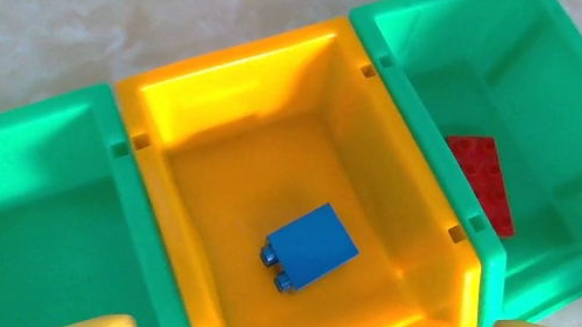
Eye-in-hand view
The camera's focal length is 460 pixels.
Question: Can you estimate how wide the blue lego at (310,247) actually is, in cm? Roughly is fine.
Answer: Roughly 4 cm.

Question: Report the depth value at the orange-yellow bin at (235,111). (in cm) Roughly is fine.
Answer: Roughly 26 cm.

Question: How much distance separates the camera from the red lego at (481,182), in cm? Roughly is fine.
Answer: Roughly 27 cm.

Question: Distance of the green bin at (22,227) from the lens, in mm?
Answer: Roughly 254 mm.

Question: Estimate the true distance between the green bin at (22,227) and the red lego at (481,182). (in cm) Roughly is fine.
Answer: Roughly 26 cm.

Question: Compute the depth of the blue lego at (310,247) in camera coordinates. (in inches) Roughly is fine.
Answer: Roughly 9 in.

